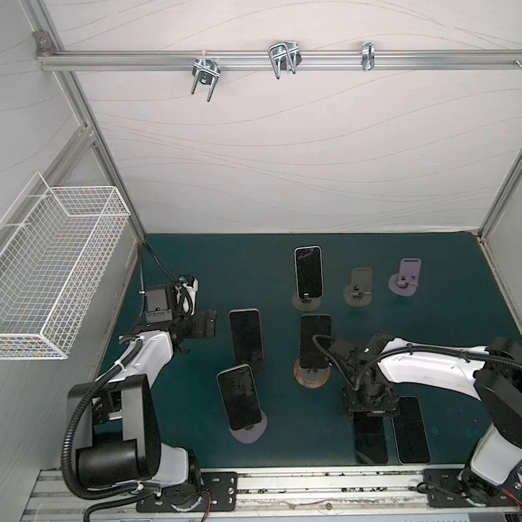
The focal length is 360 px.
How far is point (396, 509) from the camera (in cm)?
73.7
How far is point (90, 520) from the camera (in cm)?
65.8
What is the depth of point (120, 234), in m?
0.785
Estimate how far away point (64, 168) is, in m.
0.827
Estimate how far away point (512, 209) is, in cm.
113.4
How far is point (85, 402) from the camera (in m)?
0.445
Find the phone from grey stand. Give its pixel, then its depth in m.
(407, 418), 0.838 m
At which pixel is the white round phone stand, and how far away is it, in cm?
(301, 305), 106.9 cm
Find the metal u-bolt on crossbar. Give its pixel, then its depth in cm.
(283, 56), 79.1 cm
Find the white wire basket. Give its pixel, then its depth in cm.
(32, 287), 70.4 cm
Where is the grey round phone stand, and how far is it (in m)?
(357, 293), 1.039 m
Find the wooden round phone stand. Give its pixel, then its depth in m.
(311, 378), 0.912 m
